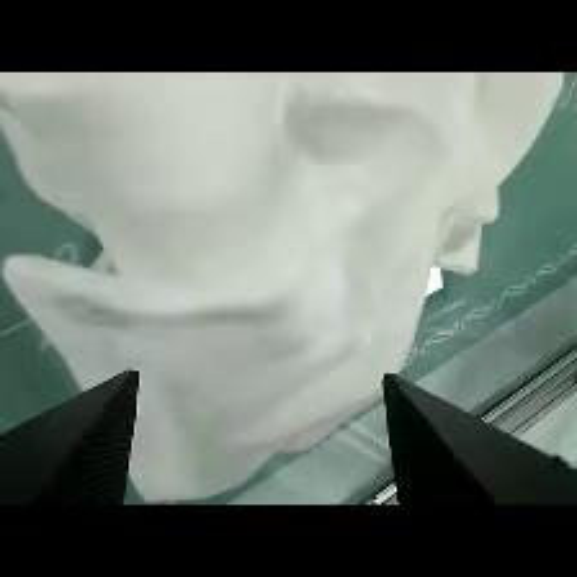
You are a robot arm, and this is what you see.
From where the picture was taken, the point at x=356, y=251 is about 0.323 metres away.
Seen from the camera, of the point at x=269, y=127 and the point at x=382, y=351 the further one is the point at x=382, y=351.
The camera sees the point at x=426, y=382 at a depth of 0.376 metres.
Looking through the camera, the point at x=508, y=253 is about 0.394 metres away.
